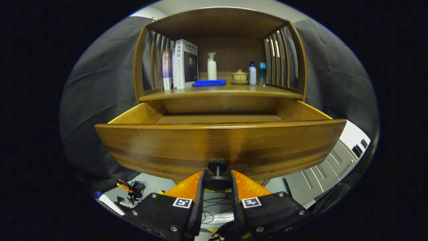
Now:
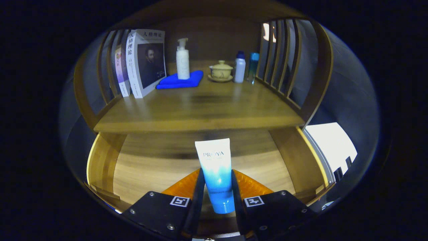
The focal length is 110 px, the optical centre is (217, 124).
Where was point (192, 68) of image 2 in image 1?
[218, 76]
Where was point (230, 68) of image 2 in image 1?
[246, 74]
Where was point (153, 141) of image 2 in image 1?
[187, 119]
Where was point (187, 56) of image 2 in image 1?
[215, 65]
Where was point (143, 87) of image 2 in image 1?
[185, 81]
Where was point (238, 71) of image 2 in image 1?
[252, 76]
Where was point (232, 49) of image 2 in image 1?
[246, 62]
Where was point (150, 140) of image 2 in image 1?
[184, 118]
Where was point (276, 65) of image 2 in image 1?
[277, 68]
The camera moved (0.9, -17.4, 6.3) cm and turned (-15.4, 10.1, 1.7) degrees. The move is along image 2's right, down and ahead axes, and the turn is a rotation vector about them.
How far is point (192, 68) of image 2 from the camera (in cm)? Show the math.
Match in image 1: (218, 76)
Lens distortion: too large to triangulate
Depth ≈ 40.5 cm
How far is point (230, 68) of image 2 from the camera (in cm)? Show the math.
Match in image 1: (246, 74)
Lens distortion: too large to triangulate
Depth ≈ 31.7 cm
